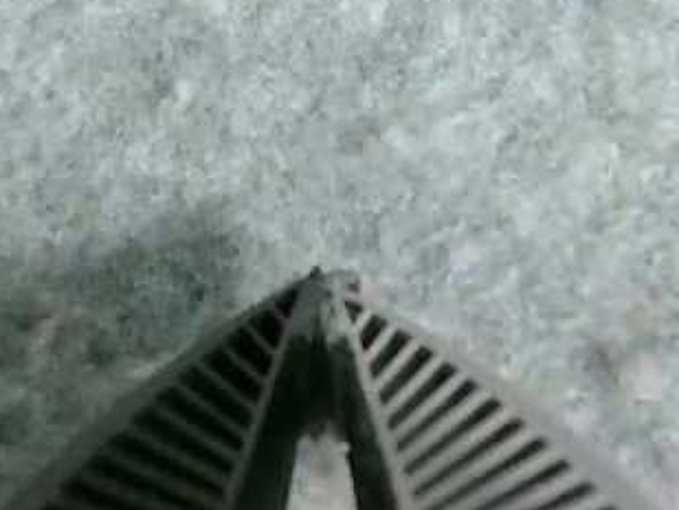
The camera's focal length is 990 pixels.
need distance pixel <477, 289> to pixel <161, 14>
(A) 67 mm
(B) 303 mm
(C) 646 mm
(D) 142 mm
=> (A)
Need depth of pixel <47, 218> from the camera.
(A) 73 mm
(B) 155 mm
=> (B)
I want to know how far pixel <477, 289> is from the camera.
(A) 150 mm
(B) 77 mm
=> (A)
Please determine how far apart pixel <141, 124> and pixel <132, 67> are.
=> 10 mm
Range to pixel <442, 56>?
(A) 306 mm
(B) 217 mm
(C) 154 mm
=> (C)
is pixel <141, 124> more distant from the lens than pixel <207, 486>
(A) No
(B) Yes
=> (B)
